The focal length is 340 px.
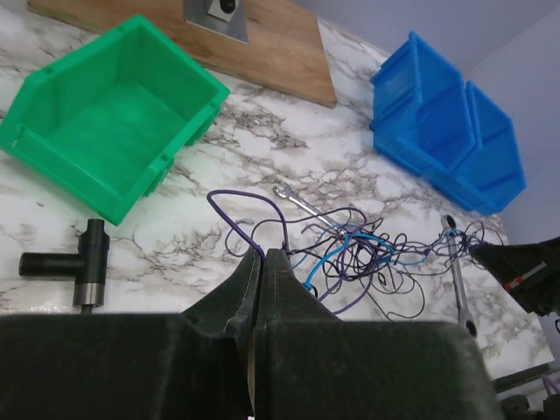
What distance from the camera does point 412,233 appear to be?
0.593 metres

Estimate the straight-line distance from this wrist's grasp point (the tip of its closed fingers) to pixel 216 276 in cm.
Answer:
23.7

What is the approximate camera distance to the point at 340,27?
2.422 ft

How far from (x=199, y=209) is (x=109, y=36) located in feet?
0.625

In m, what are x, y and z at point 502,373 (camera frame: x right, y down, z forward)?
(0.377, 0.272, 0.580)

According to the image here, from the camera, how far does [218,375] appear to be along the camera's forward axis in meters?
0.053

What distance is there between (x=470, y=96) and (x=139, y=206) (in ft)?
2.197

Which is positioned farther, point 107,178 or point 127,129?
point 127,129

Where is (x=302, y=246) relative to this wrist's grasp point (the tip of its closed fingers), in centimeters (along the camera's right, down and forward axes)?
(3.3, 2.3, 30.1)

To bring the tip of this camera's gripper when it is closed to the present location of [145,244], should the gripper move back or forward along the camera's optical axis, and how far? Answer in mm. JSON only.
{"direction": "forward", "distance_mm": 195}

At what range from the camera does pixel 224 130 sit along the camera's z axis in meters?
0.454

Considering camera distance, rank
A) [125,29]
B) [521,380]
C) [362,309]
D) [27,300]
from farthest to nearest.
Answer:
[521,380], [362,309], [125,29], [27,300]

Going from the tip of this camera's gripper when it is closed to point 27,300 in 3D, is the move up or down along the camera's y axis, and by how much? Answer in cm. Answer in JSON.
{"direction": "down", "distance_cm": 5.2}

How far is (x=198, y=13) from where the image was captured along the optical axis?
19.24 inches

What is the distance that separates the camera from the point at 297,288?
0.318 ft

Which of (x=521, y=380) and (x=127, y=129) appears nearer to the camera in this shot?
(x=127, y=129)

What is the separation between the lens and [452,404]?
0.028 meters

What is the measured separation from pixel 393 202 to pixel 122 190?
43.5cm

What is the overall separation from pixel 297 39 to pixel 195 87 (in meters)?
0.312

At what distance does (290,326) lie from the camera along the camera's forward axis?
0.033m

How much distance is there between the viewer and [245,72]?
501 millimetres

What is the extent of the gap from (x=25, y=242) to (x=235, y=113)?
11.57 inches

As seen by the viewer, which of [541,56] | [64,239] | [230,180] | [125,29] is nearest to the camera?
[64,239]

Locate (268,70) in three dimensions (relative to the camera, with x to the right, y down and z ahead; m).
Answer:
(-0.022, -0.223, 0.531)

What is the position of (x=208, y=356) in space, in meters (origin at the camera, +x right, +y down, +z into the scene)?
(-0.010, 0.019, 0.046)

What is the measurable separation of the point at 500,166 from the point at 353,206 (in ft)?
1.354

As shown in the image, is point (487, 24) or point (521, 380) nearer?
point (521, 380)
